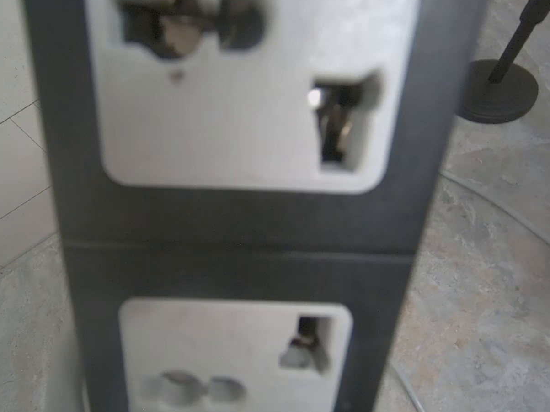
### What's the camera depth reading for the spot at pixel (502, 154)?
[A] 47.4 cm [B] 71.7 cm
A

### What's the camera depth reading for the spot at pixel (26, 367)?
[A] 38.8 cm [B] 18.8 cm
A

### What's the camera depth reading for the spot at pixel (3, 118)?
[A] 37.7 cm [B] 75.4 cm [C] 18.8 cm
A

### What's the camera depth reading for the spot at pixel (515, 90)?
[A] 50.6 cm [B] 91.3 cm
A

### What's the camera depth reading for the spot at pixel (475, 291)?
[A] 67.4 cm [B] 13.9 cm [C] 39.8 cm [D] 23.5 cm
C

